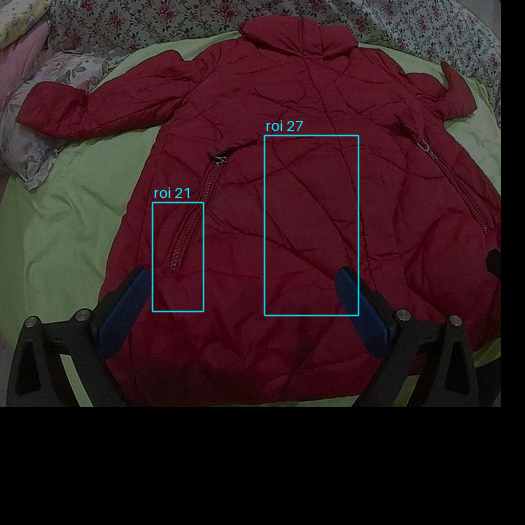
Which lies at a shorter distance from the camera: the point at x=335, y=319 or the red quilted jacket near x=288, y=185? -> the point at x=335, y=319
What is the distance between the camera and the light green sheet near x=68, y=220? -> 24.0 cm
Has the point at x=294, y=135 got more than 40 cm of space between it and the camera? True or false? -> false
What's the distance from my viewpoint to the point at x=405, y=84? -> 30.2 cm
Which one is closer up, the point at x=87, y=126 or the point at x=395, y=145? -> the point at x=395, y=145
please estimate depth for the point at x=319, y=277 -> 17.2 cm
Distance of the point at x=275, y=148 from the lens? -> 24.2 cm
